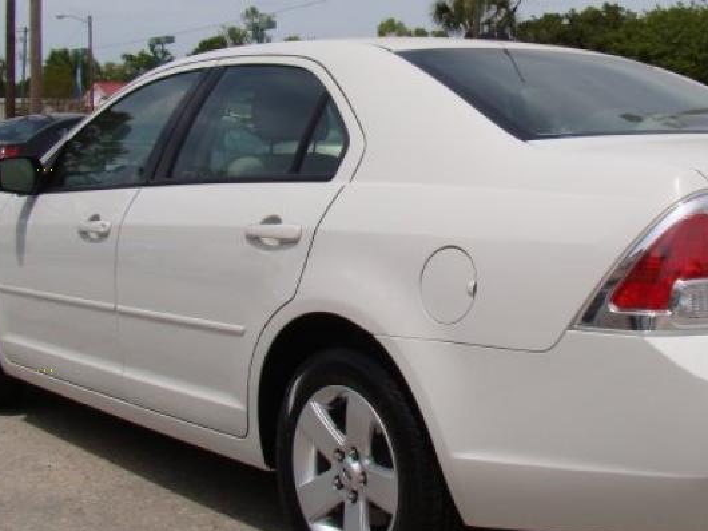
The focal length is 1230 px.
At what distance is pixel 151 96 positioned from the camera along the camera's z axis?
487 centimetres

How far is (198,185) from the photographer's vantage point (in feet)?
14.0

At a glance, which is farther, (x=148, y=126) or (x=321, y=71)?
(x=148, y=126)

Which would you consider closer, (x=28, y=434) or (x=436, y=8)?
(x=28, y=434)

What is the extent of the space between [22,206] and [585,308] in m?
3.16

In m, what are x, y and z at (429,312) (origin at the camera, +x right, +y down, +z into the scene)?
(0.20, 0.12, 3.24)

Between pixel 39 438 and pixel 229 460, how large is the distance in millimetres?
898

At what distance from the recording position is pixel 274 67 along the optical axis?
167 inches

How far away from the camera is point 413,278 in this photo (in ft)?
10.8

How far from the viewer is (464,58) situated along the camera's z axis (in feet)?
12.9

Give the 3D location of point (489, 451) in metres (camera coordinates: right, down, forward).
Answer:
(0.34, 0.47, 3.12)

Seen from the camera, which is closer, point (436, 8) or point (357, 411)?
point (357, 411)

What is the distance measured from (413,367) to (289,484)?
74 cm

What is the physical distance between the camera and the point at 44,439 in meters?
5.46

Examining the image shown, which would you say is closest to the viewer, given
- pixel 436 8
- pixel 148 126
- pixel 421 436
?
pixel 421 436

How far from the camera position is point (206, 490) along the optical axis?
4.73 metres

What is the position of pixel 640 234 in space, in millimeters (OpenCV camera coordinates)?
(681, -72, 2879)

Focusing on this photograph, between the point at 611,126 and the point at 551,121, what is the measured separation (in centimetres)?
19

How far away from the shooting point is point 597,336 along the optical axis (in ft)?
9.54

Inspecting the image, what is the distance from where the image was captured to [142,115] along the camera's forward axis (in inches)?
192

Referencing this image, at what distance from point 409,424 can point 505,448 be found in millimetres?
314

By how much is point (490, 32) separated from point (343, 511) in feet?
157

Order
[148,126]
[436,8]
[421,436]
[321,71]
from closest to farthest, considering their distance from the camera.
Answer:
[421,436], [321,71], [148,126], [436,8]
